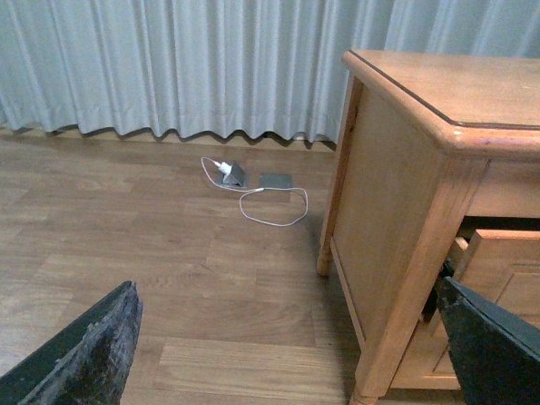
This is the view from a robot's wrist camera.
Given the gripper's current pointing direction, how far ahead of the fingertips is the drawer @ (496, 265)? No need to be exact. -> 24 cm
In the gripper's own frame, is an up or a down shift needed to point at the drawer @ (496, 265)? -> down
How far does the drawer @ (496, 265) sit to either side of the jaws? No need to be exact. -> right 26 cm
